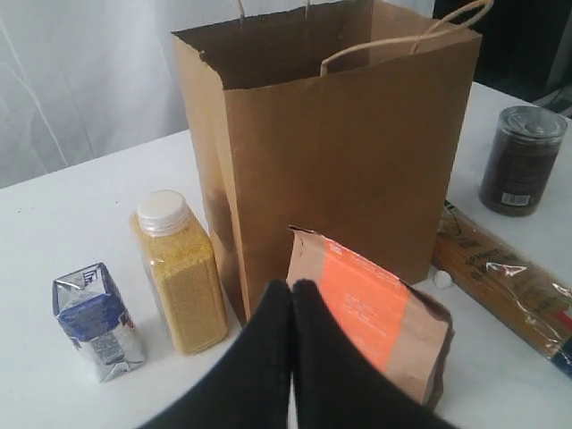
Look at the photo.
the spot at (113, 178) distance from viewpoint: 0.690 m
the spot at (287, 320) z-depth: 0.093 m
depth to the spot at (433, 254): 0.508 m
depth reading for the spot at (395, 361): 0.304 m
